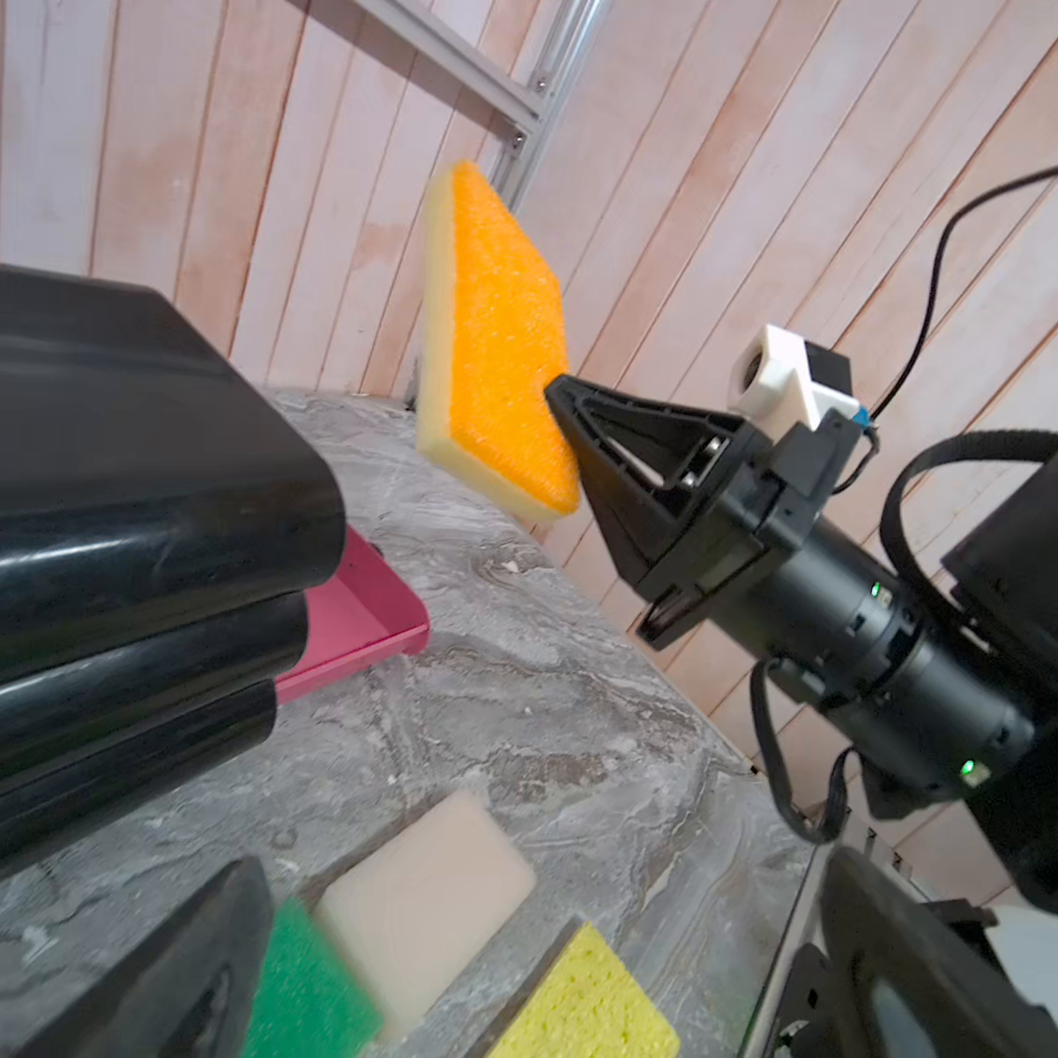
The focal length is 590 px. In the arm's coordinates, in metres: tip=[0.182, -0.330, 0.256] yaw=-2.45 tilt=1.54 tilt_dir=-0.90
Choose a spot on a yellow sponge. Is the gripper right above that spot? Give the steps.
Yellow sponge: pixel (489, 435)
Going straight down, the gripper lands: below the picture
Error right in the picture ≈ -0.027 m
Error up in the picture ≈ 0.122 m
Picture right, in the arm's axes = (cos(yaw), sin(yaw)) = (cos(-2.45), sin(-2.45)) = (-0.770, -0.638)
Picture up, in the arm's axes = (-sin(yaw), cos(yaw)) = (0.638, -0.770)
Move = error right × picture right + error up × picture up = -0.027 × (-0.770, -0.638) + 0.122 × (0.638, -0.770) = (0.099, -0.077) m
Target = tip + move = (0.182, -0.330) + (0.099, -0.077) = (0.281, -0.407) m
Distance to move = √(0.099² + (-0.077)²) = 0.125 m
Lined up (within 0.02 m)? 0.125 ≥ 0.02, so no
